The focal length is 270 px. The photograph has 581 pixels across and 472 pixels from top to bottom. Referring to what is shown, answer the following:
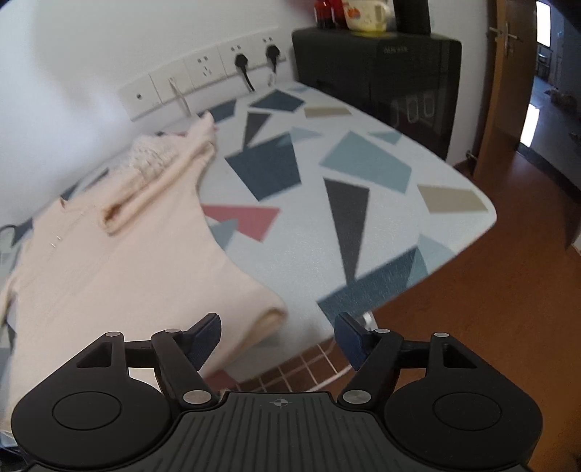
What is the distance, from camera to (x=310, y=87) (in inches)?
22.39

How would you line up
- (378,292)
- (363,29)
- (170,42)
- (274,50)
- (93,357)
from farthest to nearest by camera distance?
(274,50)
(170,42)
(363,29)
(378,292)
(93,357)

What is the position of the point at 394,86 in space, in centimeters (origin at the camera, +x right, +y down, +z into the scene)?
(21.9, -30.5, 39.7)

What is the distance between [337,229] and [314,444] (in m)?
0.26

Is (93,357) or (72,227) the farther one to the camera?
(72,227)

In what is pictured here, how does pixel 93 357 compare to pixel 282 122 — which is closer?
pixel 93 357

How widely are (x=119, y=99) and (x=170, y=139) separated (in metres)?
0.24

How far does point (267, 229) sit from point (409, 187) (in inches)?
7.20

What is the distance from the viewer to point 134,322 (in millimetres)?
262

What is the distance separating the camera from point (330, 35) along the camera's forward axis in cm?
39.9

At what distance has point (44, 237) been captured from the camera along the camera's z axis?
16.62 inches

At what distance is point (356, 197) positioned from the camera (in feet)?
1.01

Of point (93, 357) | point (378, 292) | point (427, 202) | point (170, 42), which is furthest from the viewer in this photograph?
point (170, 42)

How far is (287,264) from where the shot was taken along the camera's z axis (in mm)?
272

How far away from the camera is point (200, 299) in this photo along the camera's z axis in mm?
263

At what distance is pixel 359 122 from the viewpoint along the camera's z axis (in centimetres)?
41.1

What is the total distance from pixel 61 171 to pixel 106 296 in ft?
1.58

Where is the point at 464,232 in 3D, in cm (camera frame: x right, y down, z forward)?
(20.7, -2.2, 24.3)

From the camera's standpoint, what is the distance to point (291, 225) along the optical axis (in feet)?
0.99

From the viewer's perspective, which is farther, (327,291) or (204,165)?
(204,165)

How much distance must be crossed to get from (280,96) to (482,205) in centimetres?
47.7

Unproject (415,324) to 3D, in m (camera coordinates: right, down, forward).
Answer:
(0.441, 0.226, 0.754)

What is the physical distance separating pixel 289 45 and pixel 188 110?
0.31m
